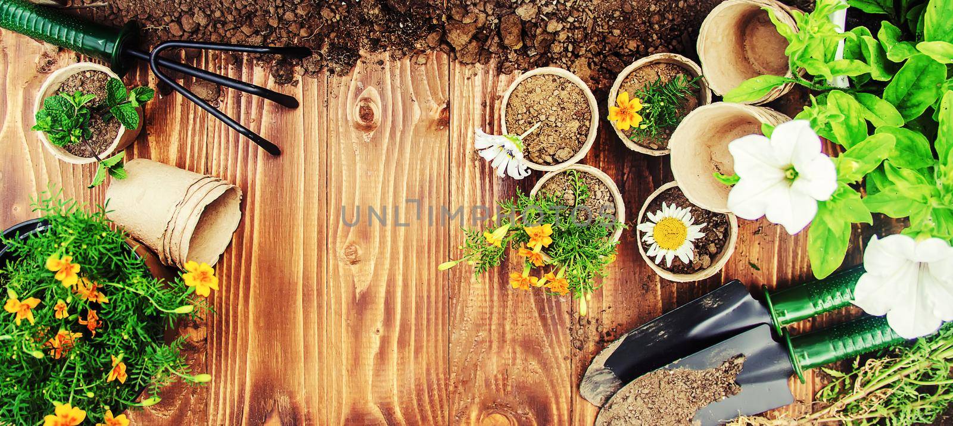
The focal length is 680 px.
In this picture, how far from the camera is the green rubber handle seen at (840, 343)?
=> 59.9 cm.
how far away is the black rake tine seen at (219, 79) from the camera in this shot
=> 56.1 cm.
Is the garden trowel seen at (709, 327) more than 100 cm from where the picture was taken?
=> No.
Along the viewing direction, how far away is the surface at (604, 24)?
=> 61.4 cm.
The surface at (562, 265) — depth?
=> 59.4 cm.
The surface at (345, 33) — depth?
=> 62.2 cm.
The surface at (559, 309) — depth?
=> 63.8 cm.
